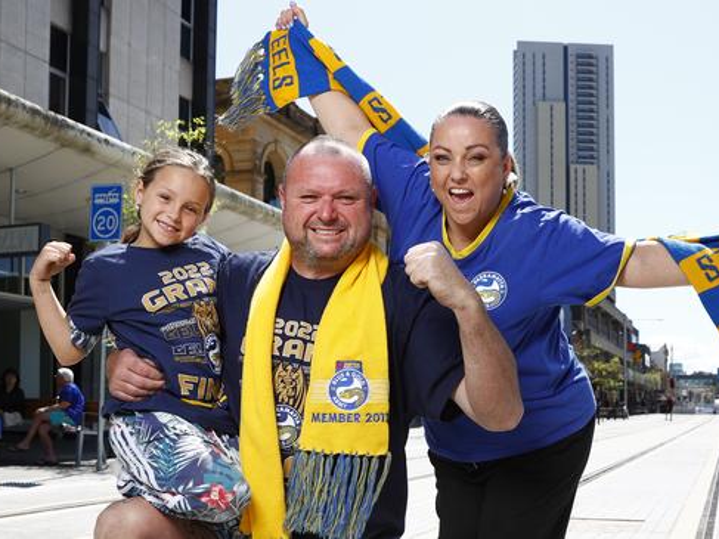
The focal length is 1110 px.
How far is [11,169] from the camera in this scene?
18.2m

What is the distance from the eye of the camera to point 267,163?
37.7m

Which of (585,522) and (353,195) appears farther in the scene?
(585,522)

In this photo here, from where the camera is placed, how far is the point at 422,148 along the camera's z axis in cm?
395

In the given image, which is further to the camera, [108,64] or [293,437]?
[108,64]

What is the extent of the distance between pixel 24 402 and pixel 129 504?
1604 centimetres

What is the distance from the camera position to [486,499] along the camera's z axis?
3233 millimetres

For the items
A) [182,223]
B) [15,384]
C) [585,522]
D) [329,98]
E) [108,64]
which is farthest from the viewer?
[108,64]

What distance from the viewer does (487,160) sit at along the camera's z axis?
10.1ft

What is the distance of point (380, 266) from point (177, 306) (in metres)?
0.51

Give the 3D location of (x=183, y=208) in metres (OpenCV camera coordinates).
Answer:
(-0.46, -0.16, 2.89)

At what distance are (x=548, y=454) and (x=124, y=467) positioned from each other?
129 centimetres

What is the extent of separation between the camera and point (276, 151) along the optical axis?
124 feet

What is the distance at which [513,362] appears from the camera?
2.33 meters

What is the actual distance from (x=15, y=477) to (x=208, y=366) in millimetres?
11345

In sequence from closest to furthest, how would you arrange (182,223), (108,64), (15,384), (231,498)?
(231,498) < (182,223) < (15,384) < (108,64)

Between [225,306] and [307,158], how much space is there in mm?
445

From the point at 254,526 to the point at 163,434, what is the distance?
0.96 ft

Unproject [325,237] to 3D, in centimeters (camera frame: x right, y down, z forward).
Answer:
(-8, -7, 254)

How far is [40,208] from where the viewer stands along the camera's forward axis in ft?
71.3

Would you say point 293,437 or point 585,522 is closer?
point 293,437

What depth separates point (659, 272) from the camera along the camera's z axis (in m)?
3.14

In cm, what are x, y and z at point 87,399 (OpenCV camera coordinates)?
(-613, 293, 2499)
